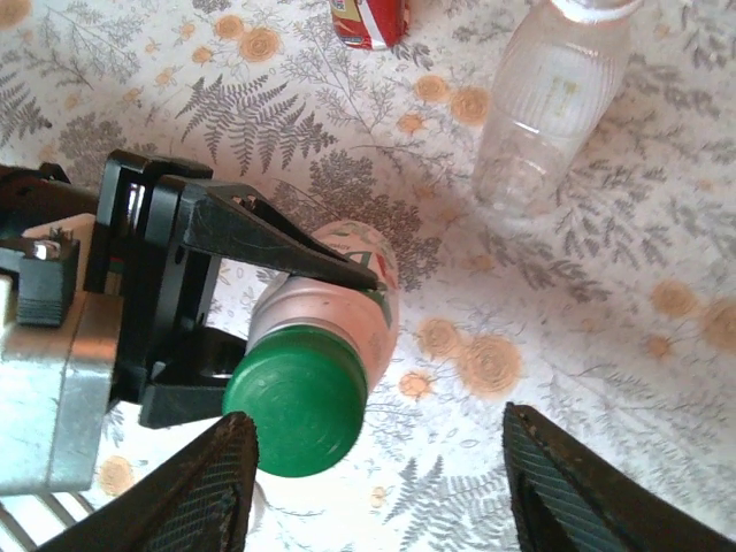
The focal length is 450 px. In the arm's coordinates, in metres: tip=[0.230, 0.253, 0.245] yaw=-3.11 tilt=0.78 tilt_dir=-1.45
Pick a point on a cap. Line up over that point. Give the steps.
Cap: at (298, 398)
Where the gripper would land: (409, 425)
Error right in the image ≈ -0.024 m
Error up in the image ≈ 0.009 m
Image right, in the arm's axes = (cos(yaw), sin(yaw)) = (cos(-3.11), sin(-3.11)) = (-1.000, -0.032)
Image up, in the arm's axes = (-sin(yaw), cos(yaw)) = (0.032, -1.000)
Move = error right × image right + error up × image up = -0.024 × (-1.000, -0.032) + 0.009 × (0.032, -1.000) = (0.024, -0.008) m
Target = tip + move = (0.230, 0.253) + (0.024, -0.008) = (0.254, 0.245) m
Length of the move = √(0.024² + (-0.008)²) = 0.025 m
Lined up before moving (within 0.02 m)? 0.025 ≥ 0.02, so no
